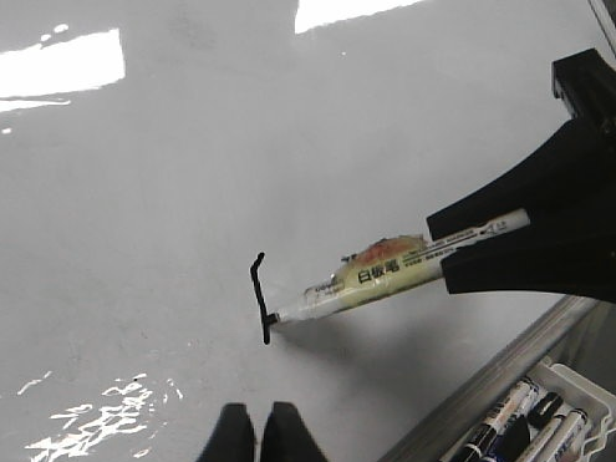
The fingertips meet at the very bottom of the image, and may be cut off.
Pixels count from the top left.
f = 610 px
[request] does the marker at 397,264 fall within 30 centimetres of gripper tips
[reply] Yep
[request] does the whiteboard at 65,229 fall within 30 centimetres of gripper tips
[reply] Yep
